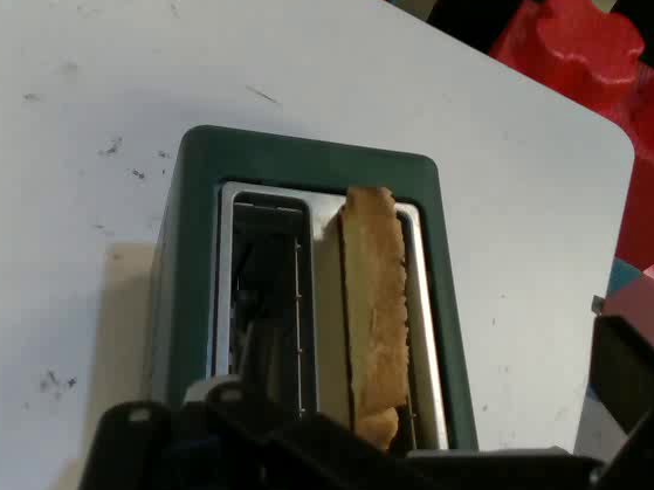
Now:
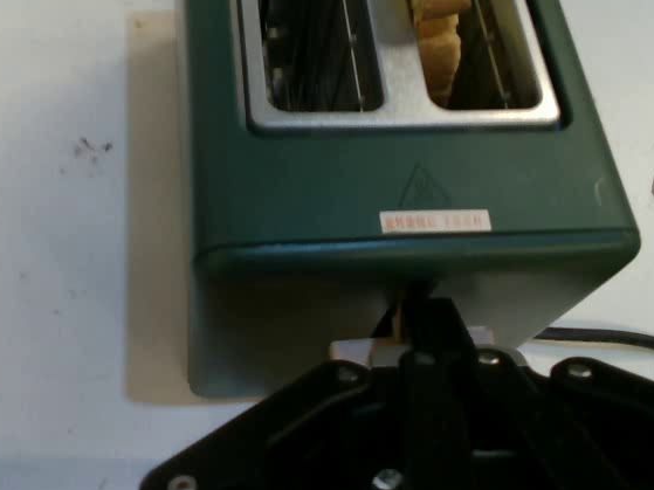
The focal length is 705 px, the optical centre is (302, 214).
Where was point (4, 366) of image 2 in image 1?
out of view
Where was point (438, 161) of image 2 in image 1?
out of view
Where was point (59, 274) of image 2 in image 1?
out of view
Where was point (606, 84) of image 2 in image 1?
[520, 353]
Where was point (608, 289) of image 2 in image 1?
out of view
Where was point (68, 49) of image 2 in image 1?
[50, 278]
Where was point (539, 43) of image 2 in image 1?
[450, 438]
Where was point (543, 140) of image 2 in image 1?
out of view
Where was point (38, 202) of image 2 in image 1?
[0, 437]
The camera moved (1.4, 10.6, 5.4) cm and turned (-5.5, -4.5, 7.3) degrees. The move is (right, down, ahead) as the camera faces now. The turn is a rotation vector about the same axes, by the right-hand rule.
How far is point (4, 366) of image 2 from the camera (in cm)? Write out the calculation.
In image 1: out of view, so can't triangulate
Depth ≈ 31.5 cm
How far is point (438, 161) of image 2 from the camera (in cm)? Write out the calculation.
In image 1: out of view, so can't triangulate
Depth ≈ 19.7 cm
